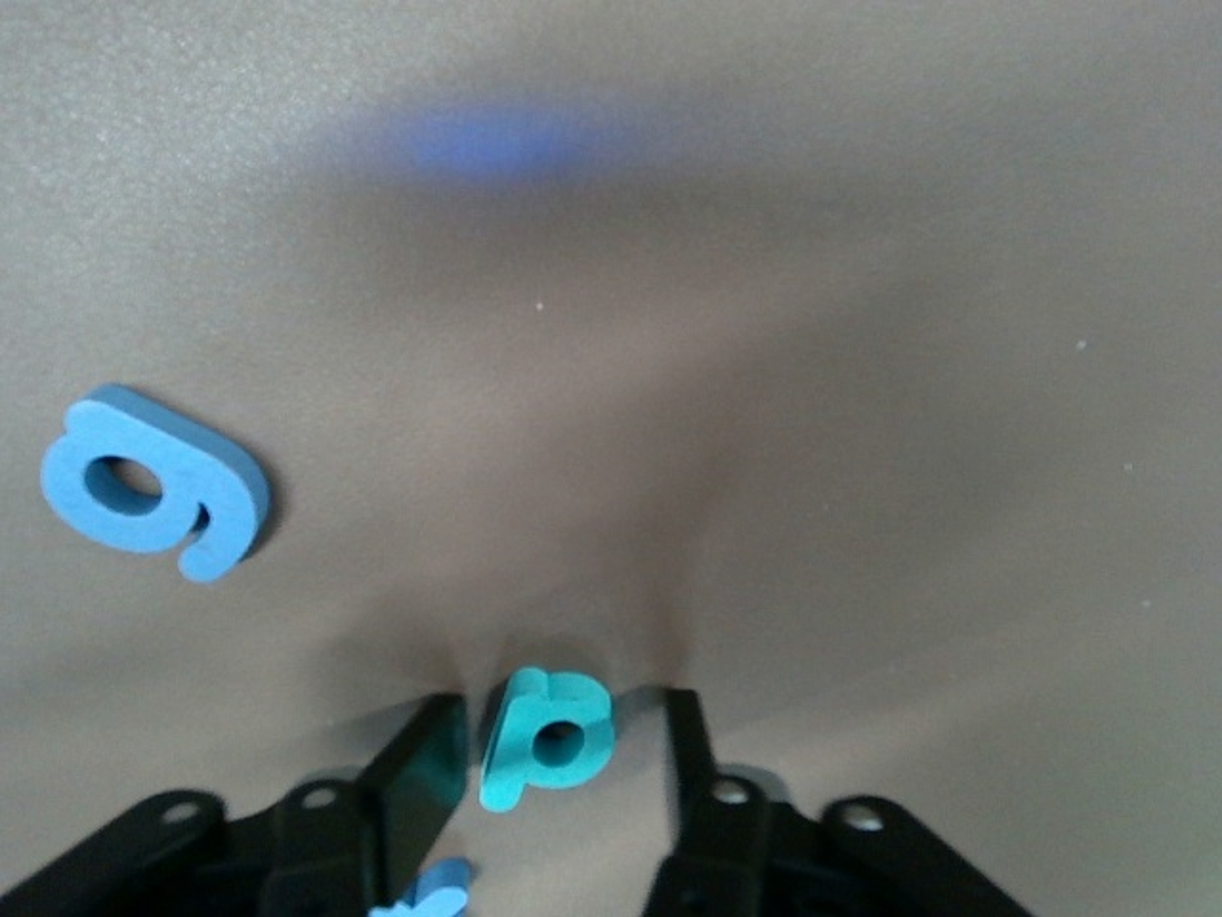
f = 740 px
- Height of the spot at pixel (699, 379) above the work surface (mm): 0
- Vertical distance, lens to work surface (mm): 127
